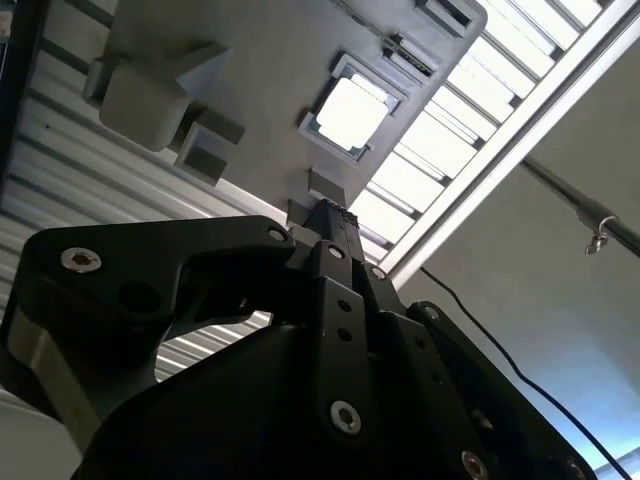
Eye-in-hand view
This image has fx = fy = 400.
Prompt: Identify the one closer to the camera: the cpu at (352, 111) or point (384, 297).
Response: point (384, 297)

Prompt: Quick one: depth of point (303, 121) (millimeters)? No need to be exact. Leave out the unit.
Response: 294

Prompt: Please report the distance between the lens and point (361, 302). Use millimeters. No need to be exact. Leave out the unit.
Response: 101

